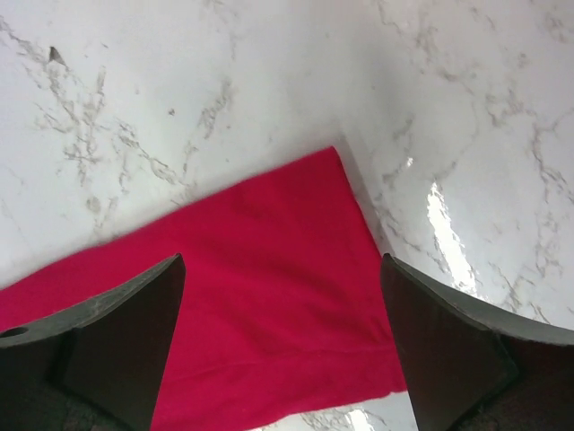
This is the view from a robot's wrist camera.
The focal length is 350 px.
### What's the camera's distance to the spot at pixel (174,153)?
Approx. 23.5 centimeters.

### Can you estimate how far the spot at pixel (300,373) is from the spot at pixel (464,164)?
Approx. 17.0 centimeters.

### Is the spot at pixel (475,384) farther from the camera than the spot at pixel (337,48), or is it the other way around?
The spot at pixel (337,48).

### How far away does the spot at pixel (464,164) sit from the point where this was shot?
Approx. 19.2 centimeters.

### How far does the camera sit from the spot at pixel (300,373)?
Approx. 24.1 centimeters.

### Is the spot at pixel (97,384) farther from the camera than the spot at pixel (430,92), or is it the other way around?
The spot at pixel (430,92).

